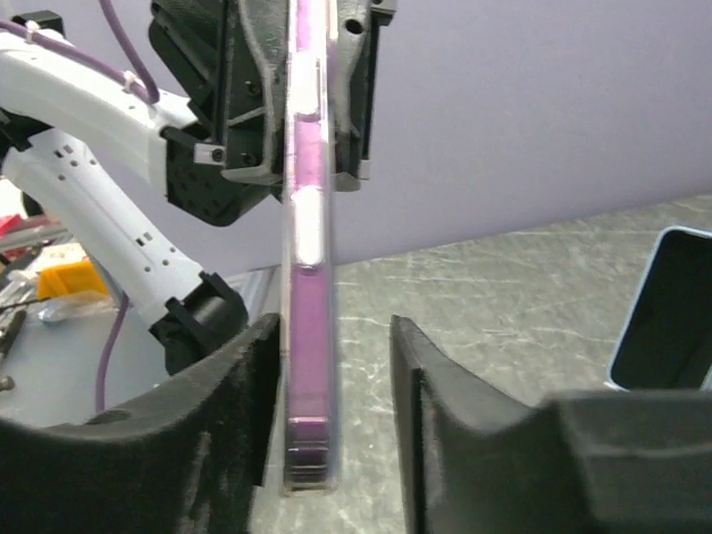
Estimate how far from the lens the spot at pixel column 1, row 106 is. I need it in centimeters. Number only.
39.6
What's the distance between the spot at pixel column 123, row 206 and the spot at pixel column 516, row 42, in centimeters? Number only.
51.3
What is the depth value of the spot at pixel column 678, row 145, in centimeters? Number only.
69.6
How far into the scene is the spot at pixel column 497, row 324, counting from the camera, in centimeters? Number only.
57.3
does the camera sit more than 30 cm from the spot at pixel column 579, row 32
Yep.
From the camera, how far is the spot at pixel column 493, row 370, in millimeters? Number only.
515
